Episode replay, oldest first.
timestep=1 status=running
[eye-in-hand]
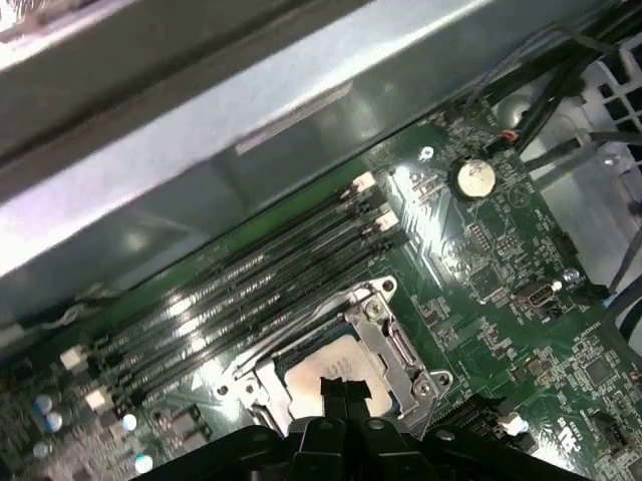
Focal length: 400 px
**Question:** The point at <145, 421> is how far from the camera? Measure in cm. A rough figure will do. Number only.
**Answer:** 19

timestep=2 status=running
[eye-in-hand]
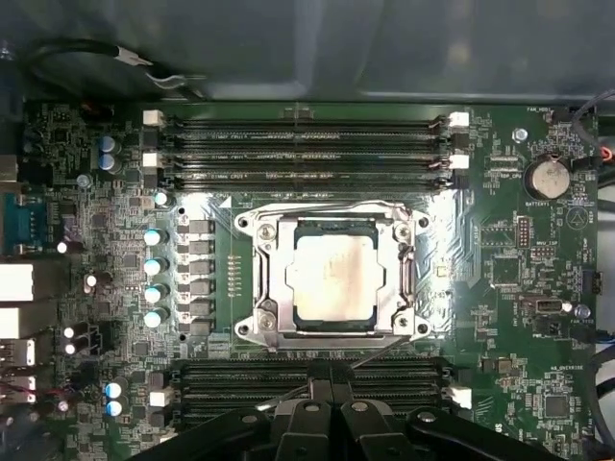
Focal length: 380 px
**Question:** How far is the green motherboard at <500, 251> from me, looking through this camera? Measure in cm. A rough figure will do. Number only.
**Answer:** 20

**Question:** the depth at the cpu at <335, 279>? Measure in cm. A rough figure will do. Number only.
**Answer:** 19

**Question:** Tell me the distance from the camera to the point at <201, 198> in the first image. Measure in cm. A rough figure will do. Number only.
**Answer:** 11

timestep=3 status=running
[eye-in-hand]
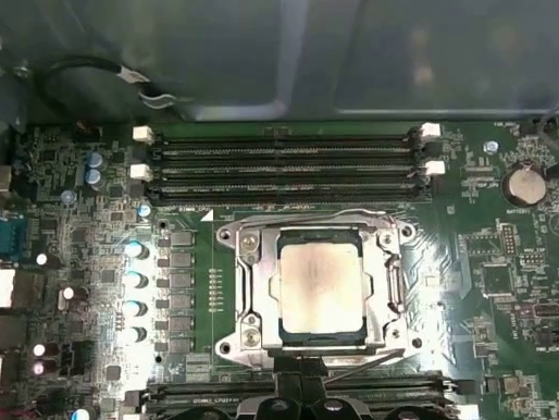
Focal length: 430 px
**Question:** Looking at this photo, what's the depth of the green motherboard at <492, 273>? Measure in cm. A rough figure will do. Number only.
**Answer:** 22

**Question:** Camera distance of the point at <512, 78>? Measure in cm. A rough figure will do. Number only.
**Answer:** 21

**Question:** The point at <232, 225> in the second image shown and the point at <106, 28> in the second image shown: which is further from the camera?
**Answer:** point at <232, 225> in the second image shown

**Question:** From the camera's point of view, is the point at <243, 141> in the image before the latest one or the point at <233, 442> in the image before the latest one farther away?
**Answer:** point at <243, 141> in the image before the latest one

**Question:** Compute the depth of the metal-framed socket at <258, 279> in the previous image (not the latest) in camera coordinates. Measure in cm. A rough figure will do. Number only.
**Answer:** 20

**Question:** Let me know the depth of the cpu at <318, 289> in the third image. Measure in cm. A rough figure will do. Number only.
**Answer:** 21

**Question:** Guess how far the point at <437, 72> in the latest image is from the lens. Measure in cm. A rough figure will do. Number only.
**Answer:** 20

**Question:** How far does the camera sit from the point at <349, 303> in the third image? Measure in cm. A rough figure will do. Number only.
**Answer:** 21

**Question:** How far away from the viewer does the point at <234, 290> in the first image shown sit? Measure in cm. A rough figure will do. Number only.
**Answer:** 19

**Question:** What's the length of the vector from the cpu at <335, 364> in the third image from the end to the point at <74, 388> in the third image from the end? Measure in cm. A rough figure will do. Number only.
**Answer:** 12

